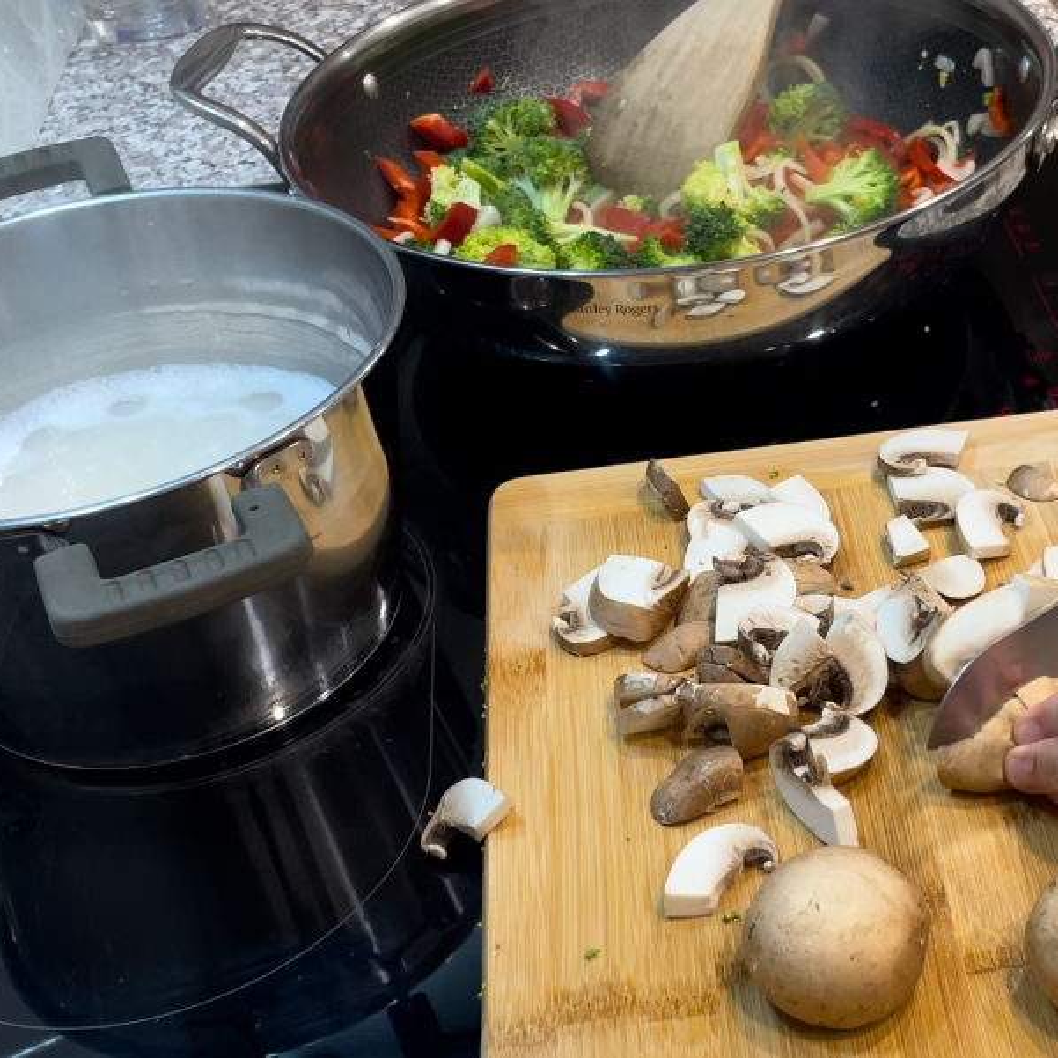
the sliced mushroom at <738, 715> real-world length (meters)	0.04
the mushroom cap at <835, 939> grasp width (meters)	0.06
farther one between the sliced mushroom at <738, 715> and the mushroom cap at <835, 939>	sliced mushroom
